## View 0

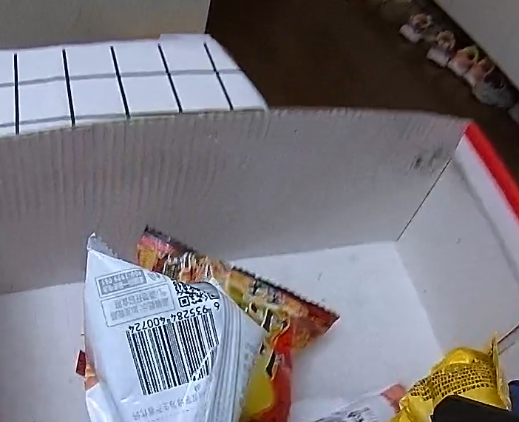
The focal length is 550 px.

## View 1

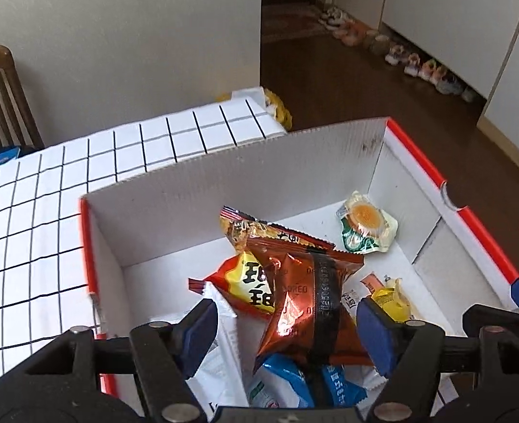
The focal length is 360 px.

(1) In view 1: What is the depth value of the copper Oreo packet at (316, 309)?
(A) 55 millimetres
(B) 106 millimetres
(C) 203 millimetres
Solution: C
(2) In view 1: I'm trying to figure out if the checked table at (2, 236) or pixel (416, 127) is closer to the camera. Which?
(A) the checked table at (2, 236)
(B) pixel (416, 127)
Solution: A
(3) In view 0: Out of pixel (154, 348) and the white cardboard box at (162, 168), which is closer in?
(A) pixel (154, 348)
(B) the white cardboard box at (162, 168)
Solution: A
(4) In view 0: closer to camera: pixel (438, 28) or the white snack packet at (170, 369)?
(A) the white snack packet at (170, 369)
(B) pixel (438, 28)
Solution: A
